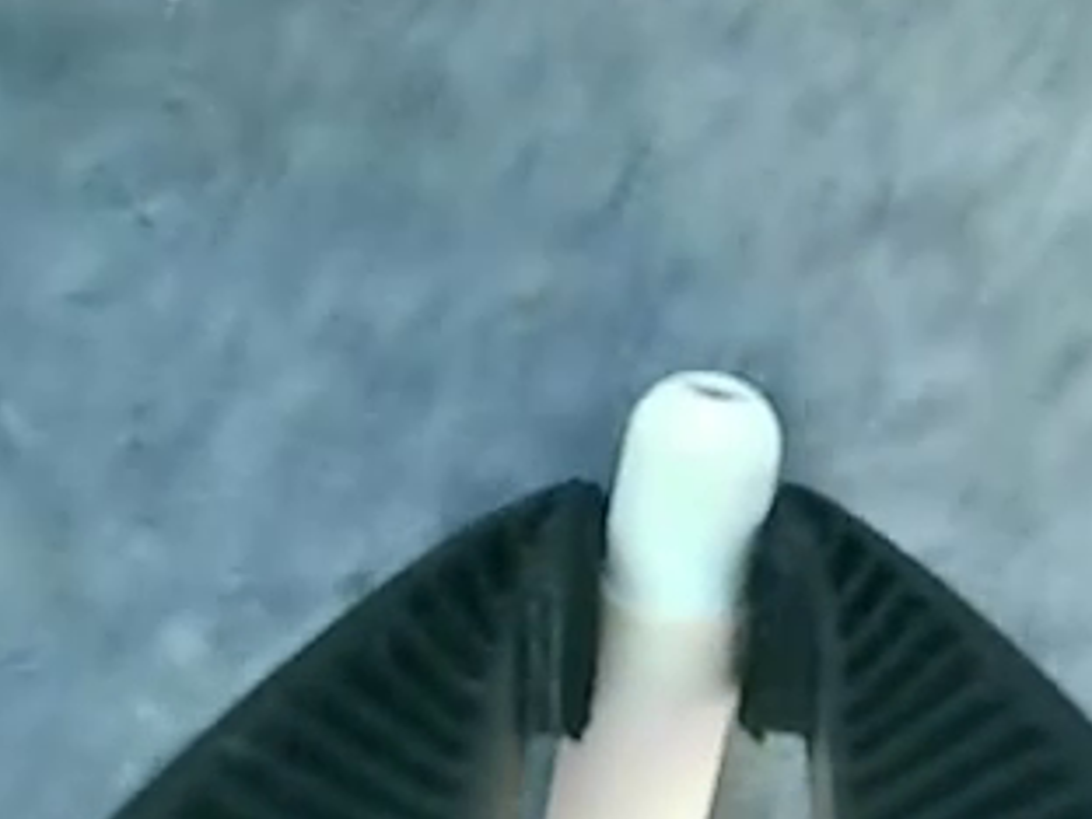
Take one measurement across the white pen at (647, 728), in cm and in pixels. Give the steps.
Actual size: about 1.0 cm
Edge pixels: (594, 717), (724, 745)
Apparent size = sqrt((724 - 594)^2 + (745 - 717)^2) = 133 px
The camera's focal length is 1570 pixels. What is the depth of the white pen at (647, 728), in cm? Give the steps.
Distance = focal length * actual size / apparent size = 1570 * 1.0 / 133 = 11.8 cm
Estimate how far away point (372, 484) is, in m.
0.126
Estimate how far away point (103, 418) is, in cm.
12.7
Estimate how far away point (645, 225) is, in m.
0.120
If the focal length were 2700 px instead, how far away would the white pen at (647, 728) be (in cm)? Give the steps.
Distance = focal length * actual size / apparent size = 2700 * 1.0 / 133 = 20.3 cm
